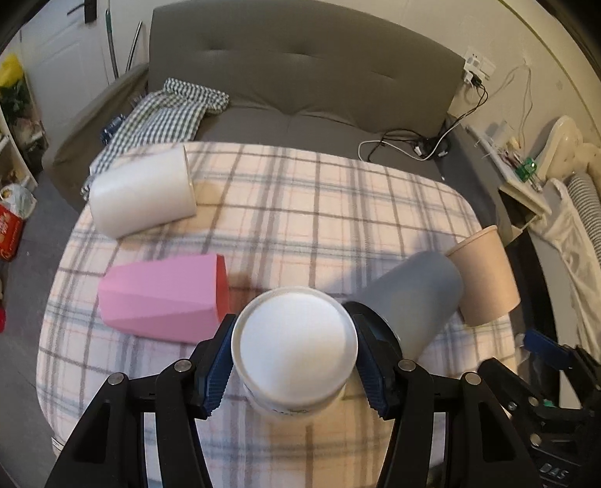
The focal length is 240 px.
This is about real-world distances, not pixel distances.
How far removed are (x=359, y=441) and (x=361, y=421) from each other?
0.019 metres

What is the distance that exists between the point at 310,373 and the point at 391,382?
31 mm

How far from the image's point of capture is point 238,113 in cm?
70.9

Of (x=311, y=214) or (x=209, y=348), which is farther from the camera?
(x=311, y=214)

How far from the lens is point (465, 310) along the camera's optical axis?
0.206 m

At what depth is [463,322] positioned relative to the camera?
8.69 inches

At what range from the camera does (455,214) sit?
323 mm

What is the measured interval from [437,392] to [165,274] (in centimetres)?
15.6

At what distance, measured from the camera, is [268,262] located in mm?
219

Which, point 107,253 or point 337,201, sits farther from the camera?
point 337,201

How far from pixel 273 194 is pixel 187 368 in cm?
21.9

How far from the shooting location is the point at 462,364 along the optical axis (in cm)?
19.2

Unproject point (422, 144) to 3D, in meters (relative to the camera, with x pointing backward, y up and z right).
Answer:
(-0.786, 0.394, 0.476)

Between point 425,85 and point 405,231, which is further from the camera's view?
point 425,85

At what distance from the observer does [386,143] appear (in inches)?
29.91

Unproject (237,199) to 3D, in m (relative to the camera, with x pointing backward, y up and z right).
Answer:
(-0.252, 0.049, -0.068)

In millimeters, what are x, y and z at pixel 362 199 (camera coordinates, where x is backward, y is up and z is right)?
(-289, 56, 77)

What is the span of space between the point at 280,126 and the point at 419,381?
0.769 meters

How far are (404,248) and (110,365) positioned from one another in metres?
0.325

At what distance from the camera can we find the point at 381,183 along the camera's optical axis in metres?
0.315

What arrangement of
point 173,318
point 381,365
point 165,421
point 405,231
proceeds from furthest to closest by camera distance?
1. point 405,231
2. point 173,318
3. point 381,365
4. point 165,421

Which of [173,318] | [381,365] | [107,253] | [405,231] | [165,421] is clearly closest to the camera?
[165,421]

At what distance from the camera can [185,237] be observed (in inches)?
8.49
